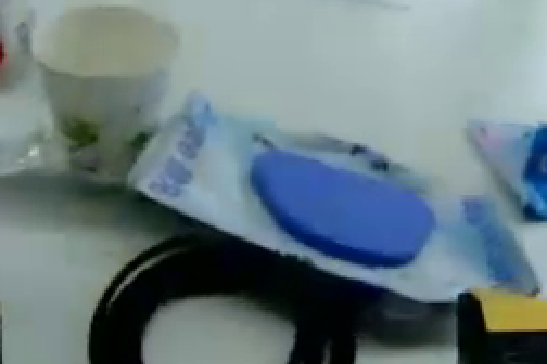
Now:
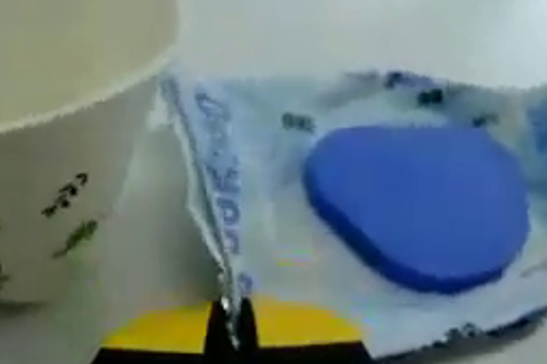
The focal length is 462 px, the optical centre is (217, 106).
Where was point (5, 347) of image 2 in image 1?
[91, 208]
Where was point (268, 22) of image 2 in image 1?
[257, 58]
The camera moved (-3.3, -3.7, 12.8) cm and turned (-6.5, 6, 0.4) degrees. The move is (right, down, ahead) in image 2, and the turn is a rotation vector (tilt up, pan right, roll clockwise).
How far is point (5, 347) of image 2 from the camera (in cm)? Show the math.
In image 1: (91, 208)
Lens distortion: too large to triangulate
Depth ~ 10.2 cm
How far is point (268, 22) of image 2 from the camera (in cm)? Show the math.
In image 1: (257, 58)
Lens distortion: small
Corrected for the turn = (257, 58) rotated by (6.5, -6, -0.4) degrees = (208, 4)
Disparity in x = 208 - 268 = -60 px
Pixels from centre = 208 - 217 = -9 px
Depth = (focal length * move right - pixels from centre * move ahead) / disparity = (462 * (-3.3) - (-9) * 12.8) / (-60) = (-1524.6 - (-115.2)) / (-60) = -1409.4 / (-60) = 23.5 cm
